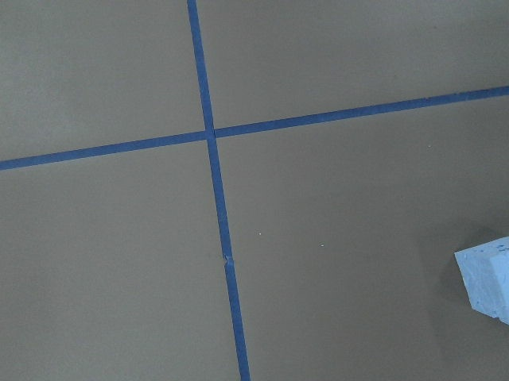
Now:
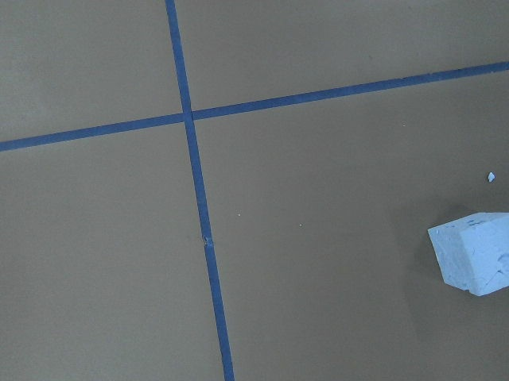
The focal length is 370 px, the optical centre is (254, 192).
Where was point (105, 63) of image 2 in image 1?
[130, 81]
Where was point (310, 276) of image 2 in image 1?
[332, 298]
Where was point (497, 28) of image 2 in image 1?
out of view
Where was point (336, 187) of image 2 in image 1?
[359, 208]
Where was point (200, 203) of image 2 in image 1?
[220, 221]
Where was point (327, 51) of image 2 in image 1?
[350, 71]
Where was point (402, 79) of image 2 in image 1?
[427, 99]
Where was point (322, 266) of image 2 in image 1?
[344, 288]
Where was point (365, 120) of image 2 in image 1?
[389, 139]
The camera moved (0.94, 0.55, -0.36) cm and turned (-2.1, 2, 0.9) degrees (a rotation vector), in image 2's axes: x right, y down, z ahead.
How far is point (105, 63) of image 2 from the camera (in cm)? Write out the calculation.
In image 1: (130, 81)
Lens distortion: small
Corrected for the turn = (130, 81) rotated by (2.1, -2, -0.9) degrees = (112, 67)
Shift in x = 112 - 105 = 7 px, too small to triangulate
Depth ≈ 40.1 cm
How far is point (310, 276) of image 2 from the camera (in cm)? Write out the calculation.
In image 1: (332, 298)
Lens distortion: small
Corrected for the turn = (332, 298) rotated by (2.1, -2, -0.9) degrees = (319, 282)
Shift in x = 319 - 310 = 9 px, too small to triangulate
Depth ≈ 39.2 cm
